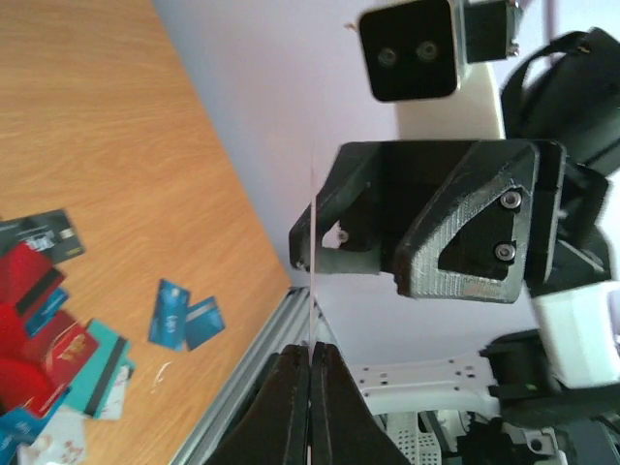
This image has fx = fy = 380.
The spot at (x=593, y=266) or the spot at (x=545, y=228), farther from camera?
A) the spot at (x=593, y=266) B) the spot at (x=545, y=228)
A)
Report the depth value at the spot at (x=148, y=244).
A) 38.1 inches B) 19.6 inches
B)
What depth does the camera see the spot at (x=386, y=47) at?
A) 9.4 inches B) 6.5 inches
B)
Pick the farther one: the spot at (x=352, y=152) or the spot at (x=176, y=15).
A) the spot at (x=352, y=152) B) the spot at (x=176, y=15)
B)
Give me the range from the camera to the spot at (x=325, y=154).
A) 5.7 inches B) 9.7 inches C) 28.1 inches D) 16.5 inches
C)
